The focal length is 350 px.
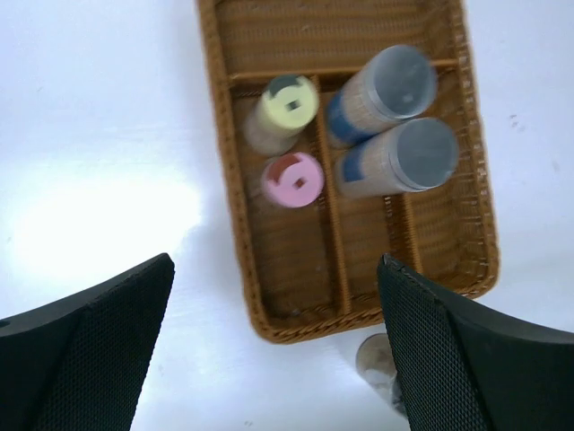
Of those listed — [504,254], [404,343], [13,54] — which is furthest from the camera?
[504,254]

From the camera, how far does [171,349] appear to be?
39.0 cm

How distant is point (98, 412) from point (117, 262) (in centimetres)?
31.7

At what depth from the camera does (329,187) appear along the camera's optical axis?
1.196 ft

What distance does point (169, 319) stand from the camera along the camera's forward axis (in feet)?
1.278

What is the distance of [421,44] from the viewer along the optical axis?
0.440 meters

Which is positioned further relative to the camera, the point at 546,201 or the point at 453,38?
the point at 546,201

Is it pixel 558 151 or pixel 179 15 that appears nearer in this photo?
pixel 179 15

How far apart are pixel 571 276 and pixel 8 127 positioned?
28.75 inches

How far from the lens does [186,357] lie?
39.4 cm

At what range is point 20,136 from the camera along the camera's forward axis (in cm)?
36.0

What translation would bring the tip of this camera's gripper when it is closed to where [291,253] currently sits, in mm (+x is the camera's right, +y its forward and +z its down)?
(12, 261, 24)

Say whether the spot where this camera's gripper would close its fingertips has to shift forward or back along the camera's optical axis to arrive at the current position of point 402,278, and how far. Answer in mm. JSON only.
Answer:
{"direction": "back", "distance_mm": 35}

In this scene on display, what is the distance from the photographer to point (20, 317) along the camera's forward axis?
0.083 m

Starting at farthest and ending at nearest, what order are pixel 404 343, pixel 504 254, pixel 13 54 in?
pixel 504 254, pixel 13 54, pixel 404 343

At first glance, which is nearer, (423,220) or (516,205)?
(423,220)

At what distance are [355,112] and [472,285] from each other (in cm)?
24.5

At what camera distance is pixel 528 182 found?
48.5 cm

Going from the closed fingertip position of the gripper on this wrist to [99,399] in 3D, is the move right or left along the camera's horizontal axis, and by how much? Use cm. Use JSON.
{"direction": "left", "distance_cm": 4.3}

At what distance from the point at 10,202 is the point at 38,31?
0.180 m

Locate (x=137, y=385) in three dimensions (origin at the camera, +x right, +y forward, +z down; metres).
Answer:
(-0.049, 0.115, 0.055)

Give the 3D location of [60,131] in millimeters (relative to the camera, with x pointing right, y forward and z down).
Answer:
(-238, 367, -92)

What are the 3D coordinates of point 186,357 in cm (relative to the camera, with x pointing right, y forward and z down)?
(-11.3, 39.4, 15.6)

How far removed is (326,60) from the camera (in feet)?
1.369

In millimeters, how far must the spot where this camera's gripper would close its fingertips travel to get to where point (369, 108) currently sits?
188

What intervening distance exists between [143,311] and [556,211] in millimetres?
573

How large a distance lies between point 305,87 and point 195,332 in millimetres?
284
